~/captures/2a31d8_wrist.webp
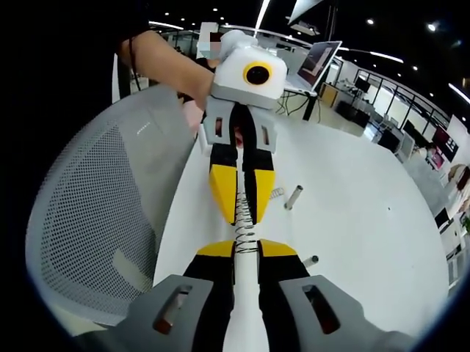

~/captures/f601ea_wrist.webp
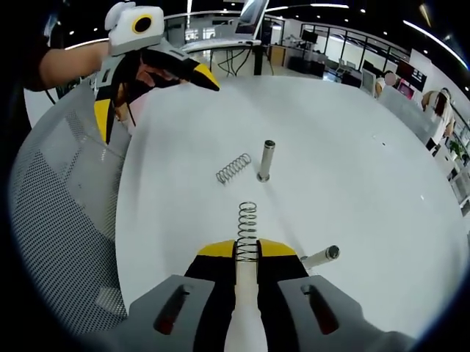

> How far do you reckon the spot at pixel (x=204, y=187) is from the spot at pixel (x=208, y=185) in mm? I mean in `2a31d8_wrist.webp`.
8 mm
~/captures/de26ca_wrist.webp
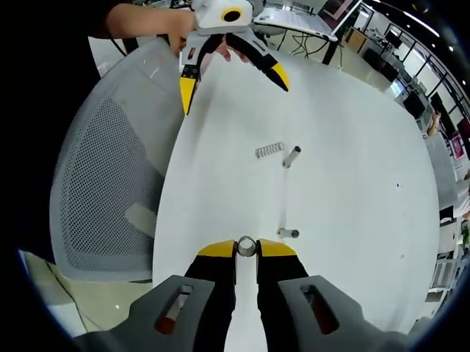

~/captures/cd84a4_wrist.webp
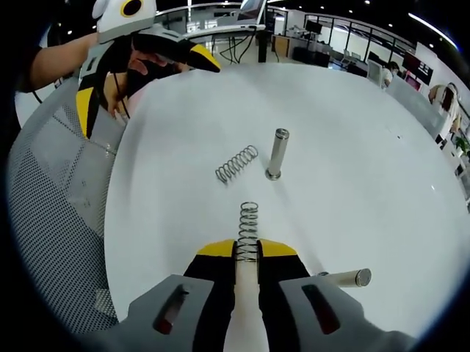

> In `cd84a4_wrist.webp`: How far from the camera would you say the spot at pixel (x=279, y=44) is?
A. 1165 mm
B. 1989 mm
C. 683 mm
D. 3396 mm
D
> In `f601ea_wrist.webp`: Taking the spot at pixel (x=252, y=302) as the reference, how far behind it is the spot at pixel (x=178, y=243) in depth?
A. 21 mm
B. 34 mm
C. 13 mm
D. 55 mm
B
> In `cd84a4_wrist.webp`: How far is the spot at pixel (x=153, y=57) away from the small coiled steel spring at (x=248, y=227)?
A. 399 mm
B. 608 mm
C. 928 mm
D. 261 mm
D
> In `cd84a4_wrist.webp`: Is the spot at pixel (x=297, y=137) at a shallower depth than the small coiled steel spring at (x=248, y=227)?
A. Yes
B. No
B
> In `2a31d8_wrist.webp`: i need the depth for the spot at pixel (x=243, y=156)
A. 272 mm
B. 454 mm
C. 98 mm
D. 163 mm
D
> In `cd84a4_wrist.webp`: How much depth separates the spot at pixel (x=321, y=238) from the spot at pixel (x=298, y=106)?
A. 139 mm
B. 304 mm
A
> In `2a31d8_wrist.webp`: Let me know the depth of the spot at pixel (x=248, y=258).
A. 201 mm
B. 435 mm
A
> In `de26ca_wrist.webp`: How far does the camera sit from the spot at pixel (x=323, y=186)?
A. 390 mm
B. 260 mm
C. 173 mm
B
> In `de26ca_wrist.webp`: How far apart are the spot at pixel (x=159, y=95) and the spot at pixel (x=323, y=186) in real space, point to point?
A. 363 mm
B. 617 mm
A
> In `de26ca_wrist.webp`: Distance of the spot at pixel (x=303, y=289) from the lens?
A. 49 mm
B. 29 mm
A
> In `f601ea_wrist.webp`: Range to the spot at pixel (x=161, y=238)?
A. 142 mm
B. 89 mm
A
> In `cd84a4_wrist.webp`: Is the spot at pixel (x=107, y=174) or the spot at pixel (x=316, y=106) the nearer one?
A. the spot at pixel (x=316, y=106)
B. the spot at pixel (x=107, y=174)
B
